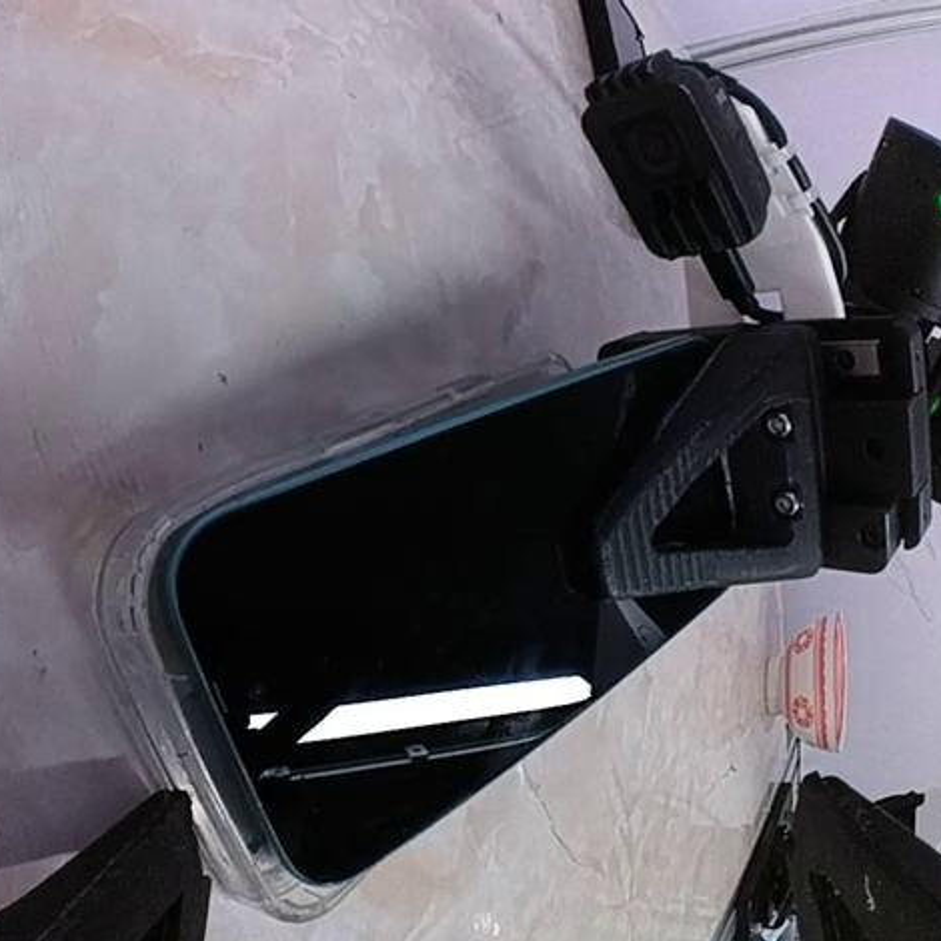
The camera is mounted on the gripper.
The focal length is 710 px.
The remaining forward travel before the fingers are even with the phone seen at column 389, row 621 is 2.9 cm.
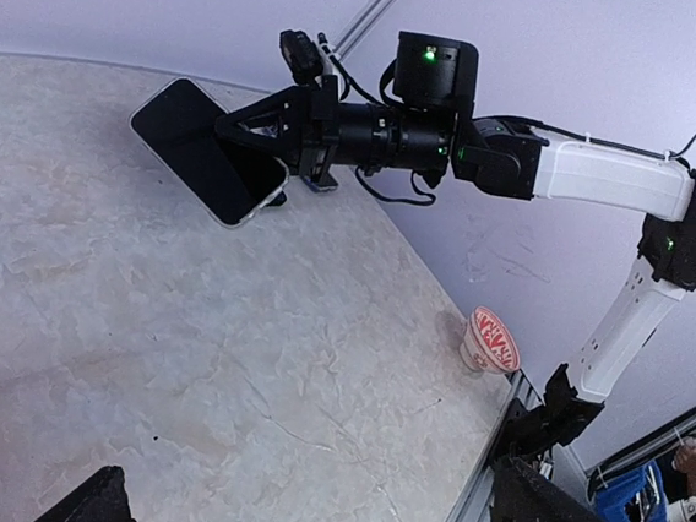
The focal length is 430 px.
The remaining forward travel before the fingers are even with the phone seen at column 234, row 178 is 29.1 cm.
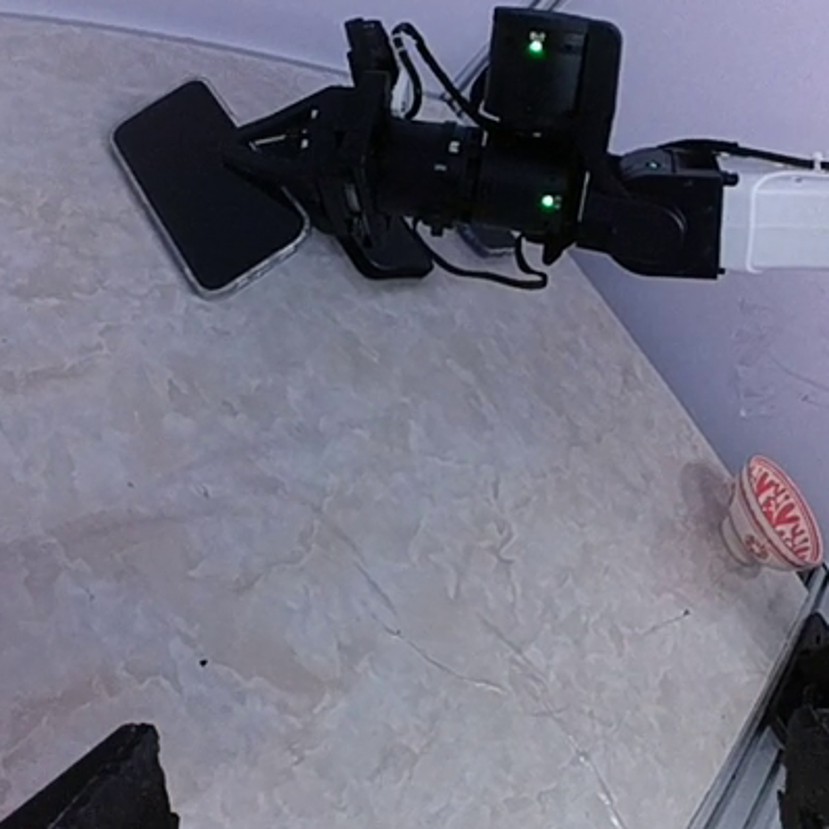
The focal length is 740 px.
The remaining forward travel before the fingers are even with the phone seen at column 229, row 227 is 34.1 cm.
